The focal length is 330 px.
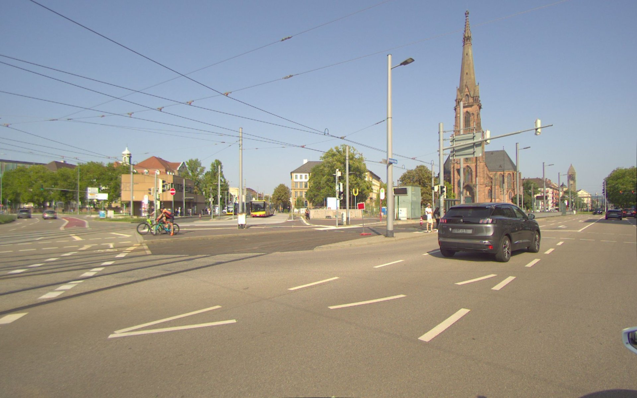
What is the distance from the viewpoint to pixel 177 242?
51.0 ft

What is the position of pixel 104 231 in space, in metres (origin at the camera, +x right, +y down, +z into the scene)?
(-14.39, 1.91, 21.72)

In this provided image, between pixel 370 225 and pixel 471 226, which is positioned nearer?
pixel 471 226

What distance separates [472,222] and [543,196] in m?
59.5

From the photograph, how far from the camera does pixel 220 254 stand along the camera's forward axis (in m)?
11.4

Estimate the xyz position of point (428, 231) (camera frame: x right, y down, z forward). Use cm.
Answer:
(308, 83, 936)

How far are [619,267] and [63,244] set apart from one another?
2001 cm

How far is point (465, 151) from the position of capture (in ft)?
69.0

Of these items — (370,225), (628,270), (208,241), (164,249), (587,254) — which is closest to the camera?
(628,270)

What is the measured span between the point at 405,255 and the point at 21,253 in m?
13.7

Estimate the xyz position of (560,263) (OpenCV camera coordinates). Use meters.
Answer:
(6.38, 1.59, 8.71)

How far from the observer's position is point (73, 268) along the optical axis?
8916 millimetres

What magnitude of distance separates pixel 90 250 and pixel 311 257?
28.6ft

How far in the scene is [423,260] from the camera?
956 cm

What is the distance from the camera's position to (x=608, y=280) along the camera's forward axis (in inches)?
266

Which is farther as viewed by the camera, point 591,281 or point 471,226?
point 471,226

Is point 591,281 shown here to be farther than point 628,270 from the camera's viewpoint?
No

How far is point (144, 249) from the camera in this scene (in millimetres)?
12878

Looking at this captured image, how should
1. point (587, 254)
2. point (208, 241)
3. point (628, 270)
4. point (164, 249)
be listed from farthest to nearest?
1. point (208, 241)
2. point (164, 249)
3. point (587, 254)
4. point (628, 270)

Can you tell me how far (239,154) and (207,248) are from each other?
14091 mm

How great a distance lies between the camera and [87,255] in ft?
36.7

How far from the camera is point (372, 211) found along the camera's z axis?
6230 centimetres

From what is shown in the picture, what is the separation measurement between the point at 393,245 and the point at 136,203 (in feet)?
207
